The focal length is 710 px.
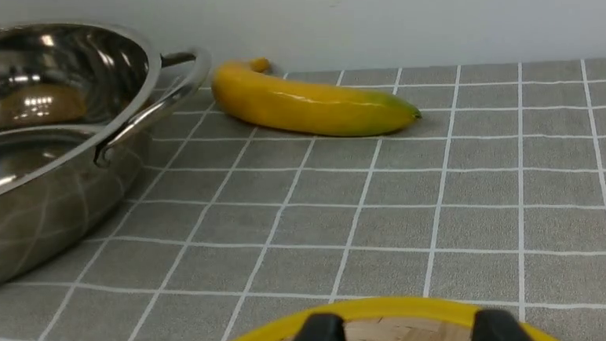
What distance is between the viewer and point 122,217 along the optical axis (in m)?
0.458

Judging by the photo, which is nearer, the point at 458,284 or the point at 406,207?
the point at 458,284

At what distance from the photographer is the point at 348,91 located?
476mm

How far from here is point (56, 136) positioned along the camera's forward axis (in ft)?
1.780

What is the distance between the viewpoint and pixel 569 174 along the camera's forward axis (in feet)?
1.335

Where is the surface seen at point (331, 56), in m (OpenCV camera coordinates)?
(0.023, -0.091, 0.570)

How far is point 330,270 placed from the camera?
375 millimetres

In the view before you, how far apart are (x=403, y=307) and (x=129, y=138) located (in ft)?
0.617

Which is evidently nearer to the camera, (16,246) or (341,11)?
(16,246)

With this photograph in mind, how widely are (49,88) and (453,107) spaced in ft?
0.974

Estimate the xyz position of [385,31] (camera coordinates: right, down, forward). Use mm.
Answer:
(63, -108, 547)

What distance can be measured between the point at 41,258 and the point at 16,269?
0.014 m

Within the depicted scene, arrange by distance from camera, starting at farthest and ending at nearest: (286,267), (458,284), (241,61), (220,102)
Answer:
1. (241,61)
2. (220,102)
3. (286,267)
4. (458,284)

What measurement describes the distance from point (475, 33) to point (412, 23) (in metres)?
0.048

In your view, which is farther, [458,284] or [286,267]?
[286,267]

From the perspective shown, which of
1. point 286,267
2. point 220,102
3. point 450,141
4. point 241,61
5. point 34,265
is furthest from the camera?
point 241,61

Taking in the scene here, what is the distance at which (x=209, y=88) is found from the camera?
602 millimetres

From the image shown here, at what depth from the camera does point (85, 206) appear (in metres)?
0.414

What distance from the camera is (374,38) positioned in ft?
1.812

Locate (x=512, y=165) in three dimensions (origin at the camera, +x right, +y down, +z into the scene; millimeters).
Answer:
(129, -3, 427)

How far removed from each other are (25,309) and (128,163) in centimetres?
9.6

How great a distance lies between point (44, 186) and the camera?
378mm

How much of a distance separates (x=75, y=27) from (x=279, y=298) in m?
0.272
